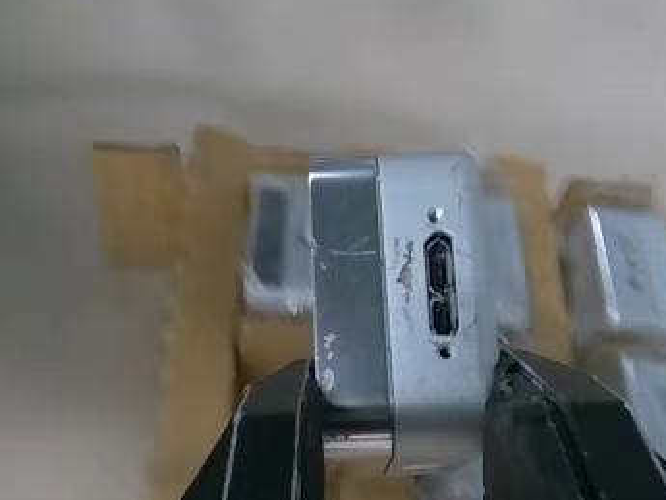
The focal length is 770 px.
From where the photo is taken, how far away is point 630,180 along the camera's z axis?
27.7 cm

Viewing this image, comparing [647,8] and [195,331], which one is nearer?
[195,331]

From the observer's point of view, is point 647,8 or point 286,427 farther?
point 647,8

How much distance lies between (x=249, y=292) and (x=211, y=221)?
0.03 m

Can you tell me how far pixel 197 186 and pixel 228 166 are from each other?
1.1cm

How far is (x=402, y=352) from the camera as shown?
86 millimetres

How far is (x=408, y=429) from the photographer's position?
0.281 ft

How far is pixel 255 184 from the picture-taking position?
196 millimetres

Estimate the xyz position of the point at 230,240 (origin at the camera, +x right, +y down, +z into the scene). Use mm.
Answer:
(-26, -2, 197)

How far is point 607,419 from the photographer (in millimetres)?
73

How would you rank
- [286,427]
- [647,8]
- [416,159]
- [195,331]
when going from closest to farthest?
1. [286,427]
2. [416,159]
3. [195,331]
4. [647,8]

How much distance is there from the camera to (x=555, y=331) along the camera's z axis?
0.19 metres

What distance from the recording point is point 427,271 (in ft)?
0.29

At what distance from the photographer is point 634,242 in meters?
0.20

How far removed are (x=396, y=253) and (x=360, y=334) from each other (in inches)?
0.42

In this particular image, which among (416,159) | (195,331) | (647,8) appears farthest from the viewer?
(647,8)

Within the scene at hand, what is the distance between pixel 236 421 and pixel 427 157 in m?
0.04

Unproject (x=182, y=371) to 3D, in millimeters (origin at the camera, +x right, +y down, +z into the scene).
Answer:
(-35, 28, 175)

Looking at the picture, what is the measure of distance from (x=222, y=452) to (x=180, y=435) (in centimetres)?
10.0

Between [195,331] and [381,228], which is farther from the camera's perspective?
[195,331]

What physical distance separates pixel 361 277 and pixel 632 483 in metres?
0.04

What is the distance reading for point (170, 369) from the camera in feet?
0.57

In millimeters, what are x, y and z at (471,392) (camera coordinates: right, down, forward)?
(16, 16, 85)
